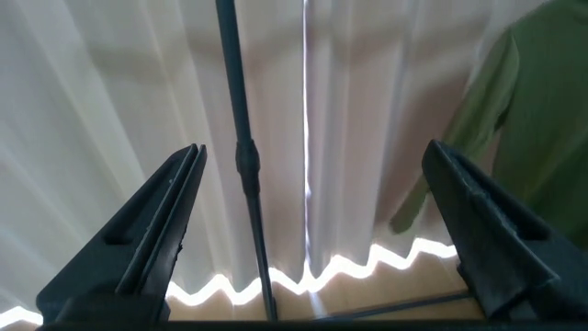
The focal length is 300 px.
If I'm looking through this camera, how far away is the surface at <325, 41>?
approximately 563 mm
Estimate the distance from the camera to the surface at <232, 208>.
approximately 807 mm
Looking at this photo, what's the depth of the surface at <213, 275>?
approximately 1070 mm
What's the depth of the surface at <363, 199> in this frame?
approximately 879 mm
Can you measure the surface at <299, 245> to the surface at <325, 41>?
approximately 643 mm
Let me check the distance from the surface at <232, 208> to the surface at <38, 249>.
approximately 558 mm
